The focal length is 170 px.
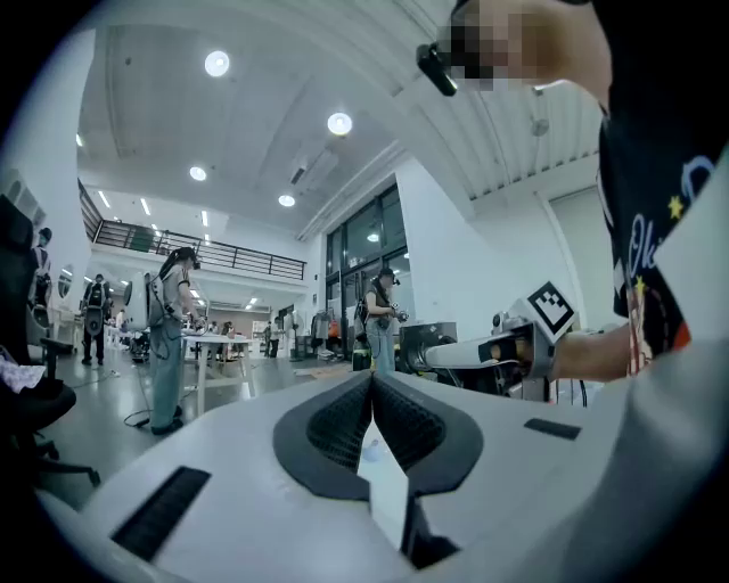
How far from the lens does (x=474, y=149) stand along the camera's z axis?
4.723ft

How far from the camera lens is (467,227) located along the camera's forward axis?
2.421m

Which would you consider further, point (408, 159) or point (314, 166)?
point (314, 166)

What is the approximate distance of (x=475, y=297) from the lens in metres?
2.257

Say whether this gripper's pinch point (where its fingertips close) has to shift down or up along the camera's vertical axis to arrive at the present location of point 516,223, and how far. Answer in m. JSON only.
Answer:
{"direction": "up", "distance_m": 0.983}

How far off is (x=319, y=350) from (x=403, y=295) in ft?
10.169

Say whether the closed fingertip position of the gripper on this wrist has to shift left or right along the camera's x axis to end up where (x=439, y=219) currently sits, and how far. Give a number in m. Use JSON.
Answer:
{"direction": "right", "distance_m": 1.266}

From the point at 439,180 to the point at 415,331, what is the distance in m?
1.779

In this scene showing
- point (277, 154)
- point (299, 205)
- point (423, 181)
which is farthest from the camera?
point (299, 205)

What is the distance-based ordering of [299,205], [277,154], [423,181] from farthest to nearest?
1. [299,205]
2. [277,154]
3. [423,181]

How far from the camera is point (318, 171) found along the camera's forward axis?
422.5 centimetres

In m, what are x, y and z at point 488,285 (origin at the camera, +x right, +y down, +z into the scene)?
(1.711, -0.061, 2.145)

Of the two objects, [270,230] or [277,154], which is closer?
[277,154]

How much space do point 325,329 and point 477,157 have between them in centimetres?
484.1

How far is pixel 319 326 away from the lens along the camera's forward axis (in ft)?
15.444

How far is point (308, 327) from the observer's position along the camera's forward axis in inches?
221.62

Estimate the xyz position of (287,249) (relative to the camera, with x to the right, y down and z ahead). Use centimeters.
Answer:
(-309.9, -154.3, 623.0)

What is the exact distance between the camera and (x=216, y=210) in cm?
444.2

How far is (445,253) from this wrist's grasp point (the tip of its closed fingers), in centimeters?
292.6

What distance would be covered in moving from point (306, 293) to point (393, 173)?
476.1cm

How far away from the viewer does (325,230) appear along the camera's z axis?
5.903 m

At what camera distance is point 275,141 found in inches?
136.18

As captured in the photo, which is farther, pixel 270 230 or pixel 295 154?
pixel 270 230

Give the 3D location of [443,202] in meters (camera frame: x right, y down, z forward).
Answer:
(1.370, -1.576, 2.744)

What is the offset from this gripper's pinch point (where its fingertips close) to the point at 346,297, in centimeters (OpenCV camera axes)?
(-60.3, 18.6, 482.6)

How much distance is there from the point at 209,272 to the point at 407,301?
5.763m

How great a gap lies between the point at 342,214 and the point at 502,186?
4.356 m
